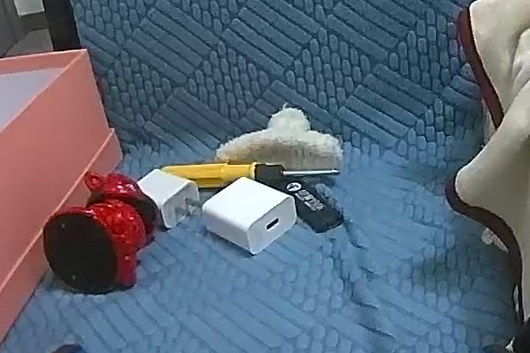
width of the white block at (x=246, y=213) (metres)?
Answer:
around 0.060 m
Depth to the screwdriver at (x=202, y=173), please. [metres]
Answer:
around 0.543 m
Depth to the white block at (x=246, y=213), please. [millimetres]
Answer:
around 476 mm
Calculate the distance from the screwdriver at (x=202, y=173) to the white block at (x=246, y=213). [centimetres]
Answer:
around 8.4 cm
